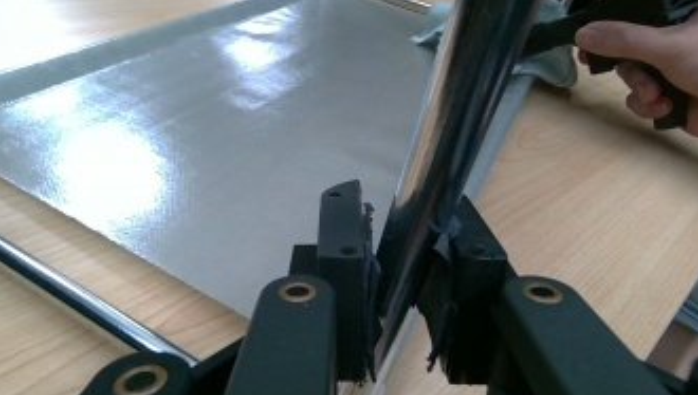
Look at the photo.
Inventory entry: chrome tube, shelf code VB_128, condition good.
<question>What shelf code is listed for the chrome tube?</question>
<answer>VB_128</answer>
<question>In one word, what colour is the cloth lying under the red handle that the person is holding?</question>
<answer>Black (the handle isn't red)</answer>
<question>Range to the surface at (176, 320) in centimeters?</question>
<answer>17.1 cm</answer>
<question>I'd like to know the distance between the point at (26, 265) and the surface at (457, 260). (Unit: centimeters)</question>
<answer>17.1 cm</answer>
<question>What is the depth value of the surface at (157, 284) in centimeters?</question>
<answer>18.2 cm</answer>
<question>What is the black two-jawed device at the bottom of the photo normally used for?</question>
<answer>Gripping and holding objects</answer>
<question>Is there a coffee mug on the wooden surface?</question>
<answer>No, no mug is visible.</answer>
